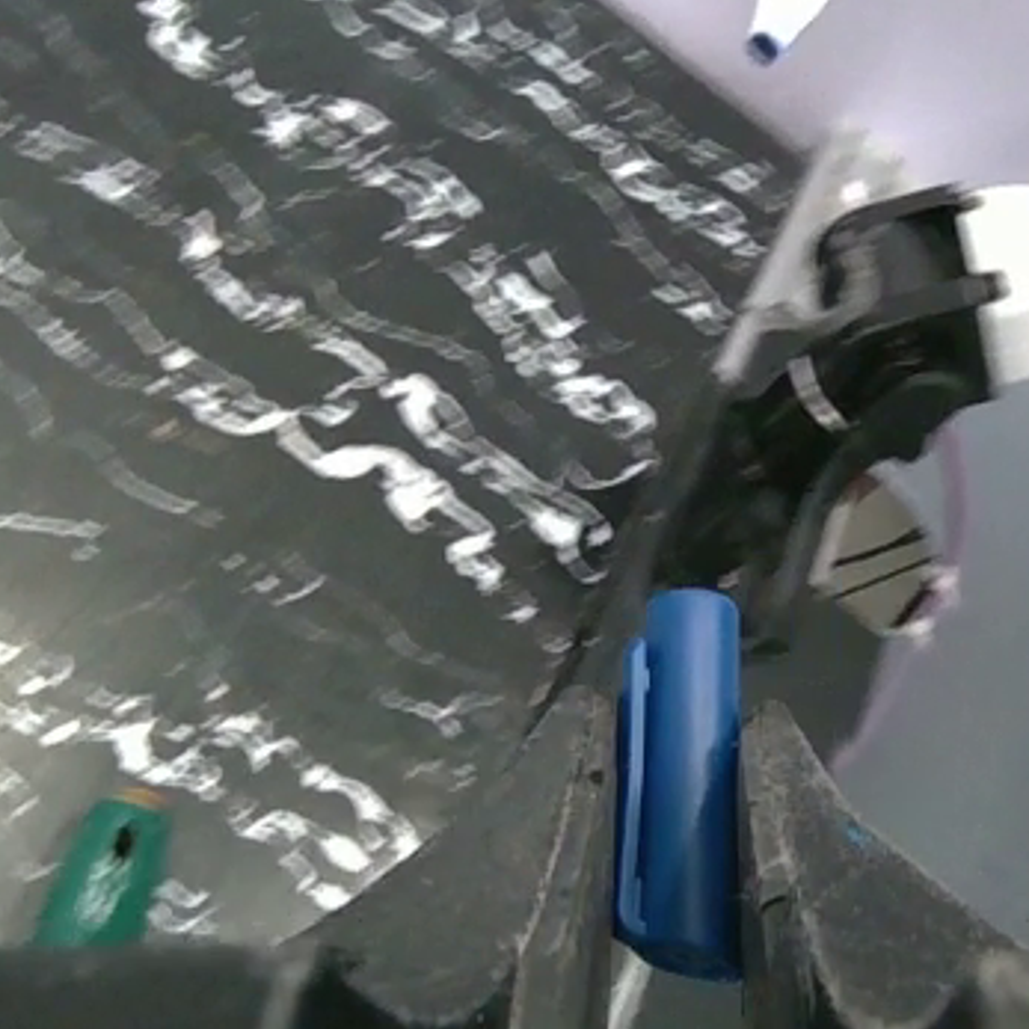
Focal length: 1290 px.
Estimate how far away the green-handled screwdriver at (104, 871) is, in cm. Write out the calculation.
Actual span ≈ 2.6 cm
Edges: (63, 857), (155, 889)
Span in the image = √((155 − 63)² + (889 − 857)²) = 97 px
Distance = focal length × actual span / span in the image = 1290 × 2.6 / 97 = 34.6 cm
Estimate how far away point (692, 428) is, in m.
0.590
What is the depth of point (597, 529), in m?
0.532
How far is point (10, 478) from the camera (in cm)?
40.6
